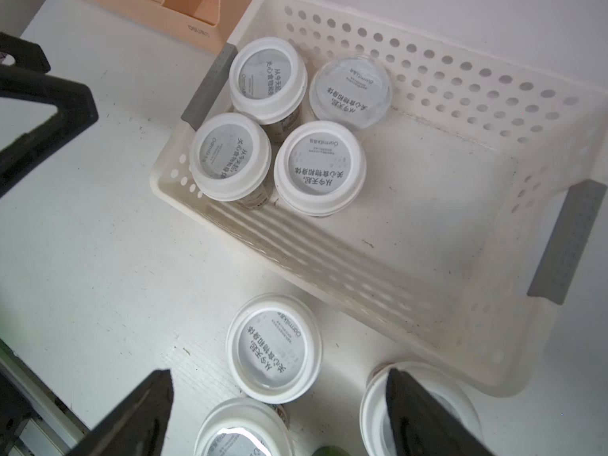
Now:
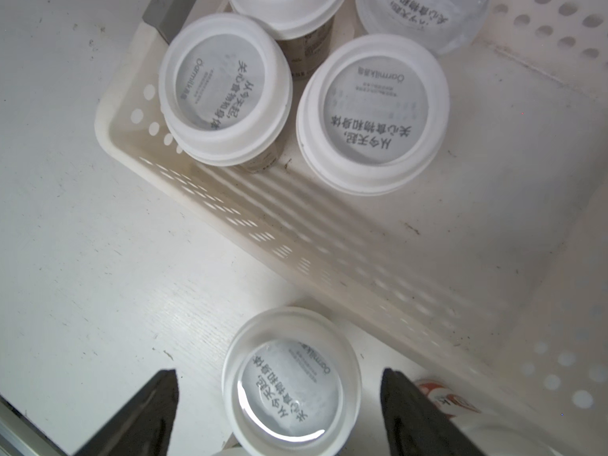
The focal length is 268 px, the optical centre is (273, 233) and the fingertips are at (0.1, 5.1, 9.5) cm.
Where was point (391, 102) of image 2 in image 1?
[331, 158]
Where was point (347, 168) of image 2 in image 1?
[304, 198]
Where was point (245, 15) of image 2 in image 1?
[241, 112]
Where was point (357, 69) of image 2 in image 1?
[309, 140]
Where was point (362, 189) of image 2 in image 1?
[316, 211]
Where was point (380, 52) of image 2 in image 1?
[321, 130]
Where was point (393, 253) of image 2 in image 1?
[355, 262]
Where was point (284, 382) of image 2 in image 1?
[269, 344]
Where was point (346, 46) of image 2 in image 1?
[300, 127]
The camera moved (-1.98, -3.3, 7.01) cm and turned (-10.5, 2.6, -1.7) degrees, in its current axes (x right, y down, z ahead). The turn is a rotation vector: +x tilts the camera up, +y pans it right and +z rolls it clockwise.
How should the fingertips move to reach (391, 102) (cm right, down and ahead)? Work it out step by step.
In image 1: (331, 158)
Lens distortion: small
With the camera's turn undone = (331, 158) rotated by (10.5, -2.6, 1.7) degrees = (325, 104)
Parallax in x = 325 − 391 = -66 px
Pixels from centre = 325 − 273 = 52 px
Depth = (focal length × move right − pixels from centre × move ahead) / parallax = (268 × (-1.98) − 52 × 7.01) / (-66) = (-530.64 − 364.52) / (-66) = -895.16 / (-66) = 13.6 cm
Right of the camera ≈ 6.0 cm
Down from the camera ≈ -6.2 cm
Offset = (right, down, depth) − fingertips = (6.0, -6.2, 13.6) − (0.1, 5.1, 9.5) = (5.9, -11.3, 4.1) cm
Would closing now pinch that exact spot? no
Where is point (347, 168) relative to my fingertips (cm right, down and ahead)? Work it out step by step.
In image 1: (304, 198)
Lens distortion: small
With the camera's turn undone = (304, 198) rotated by (10.5, -2.6, 1.7) degrees = (295, 147)
Parallax in x = 295 − 347 = -52 px
Pixels from centre = 295 − 273 = 22 px
Depth = (focal length × move right − pixels from centre × move ahead) / parallax = (268 × (-1.98) − 22 × 7.01) / (-52) = (-530.64 − 154.22) / (-52) = -684.86 / (-52) = 13.2 cm
Right of the camera ≈ 3.7 cm
Down from the camera ≈ -3.0 cm
Offset = (right, down, depth) − fingertips = (3.7, -3.0, 13.2) − (0.1, 5.1, 9.5) = (3.6, -8.1, 3.7) cm
Would closing now pinch that exact spot? no
